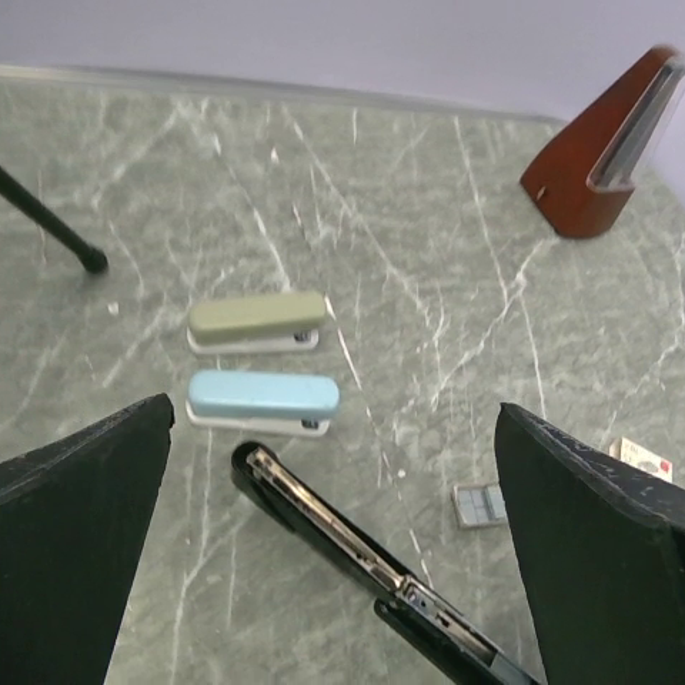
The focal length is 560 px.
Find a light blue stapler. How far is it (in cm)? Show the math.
Position in the image: (246, 400)
Endpoints: (187, 396), (337, 408)
Size in pixels = √((337 - 187)² + (408 - 396)²) = 150 px
Physical size ≈ 10.2 cm
Depth = focal length × physical size / size in pixels = 560 × 10.2 / 150 = 38.1 cm
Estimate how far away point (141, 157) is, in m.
0.529
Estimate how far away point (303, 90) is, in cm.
67.3
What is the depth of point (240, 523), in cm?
37.7
